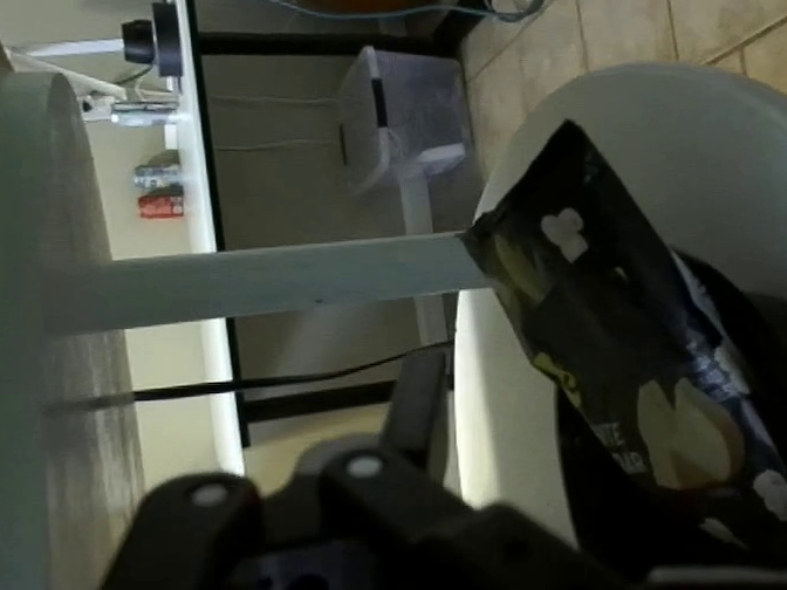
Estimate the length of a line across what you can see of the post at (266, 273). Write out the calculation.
Physical size ≈ 3.2 cm
Edges: (264, 248), (271, 313)
Size in pixels = √((271 - 264)² + (313 - 248)²) = 65 px
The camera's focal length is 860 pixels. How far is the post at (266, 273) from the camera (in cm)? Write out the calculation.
Depth = focal length · physical size / size in pixels = 860 · 3.2 / 65 = 42.3 cm
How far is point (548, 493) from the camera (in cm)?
56.1
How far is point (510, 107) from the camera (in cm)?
222.5
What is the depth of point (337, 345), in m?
2.806
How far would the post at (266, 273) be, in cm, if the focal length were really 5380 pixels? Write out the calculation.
Depth = focal length · physical size / size in pixels = 5380 · 3.2 / 65 = 264.9 cm
